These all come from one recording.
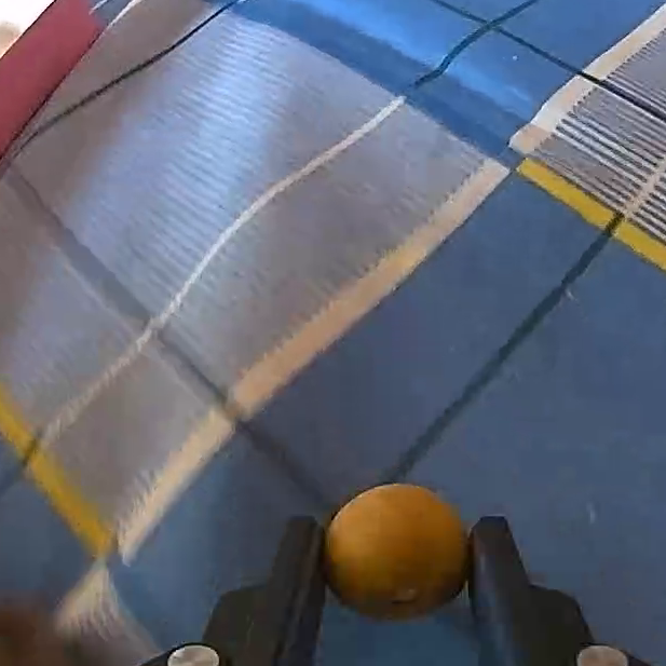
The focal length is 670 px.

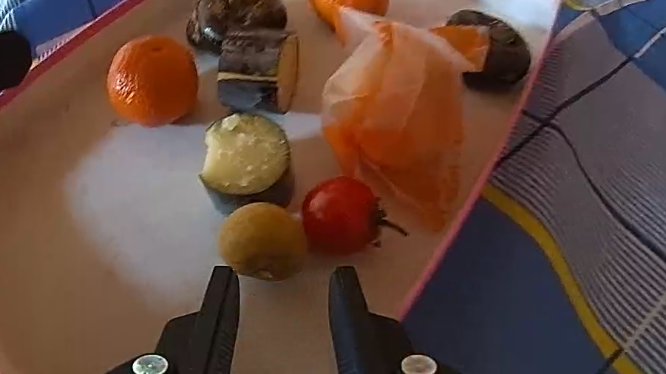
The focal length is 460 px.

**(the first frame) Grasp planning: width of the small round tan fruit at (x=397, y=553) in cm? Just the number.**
2.5

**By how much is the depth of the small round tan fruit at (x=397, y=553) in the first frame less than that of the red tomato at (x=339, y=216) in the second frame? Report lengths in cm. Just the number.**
3.8

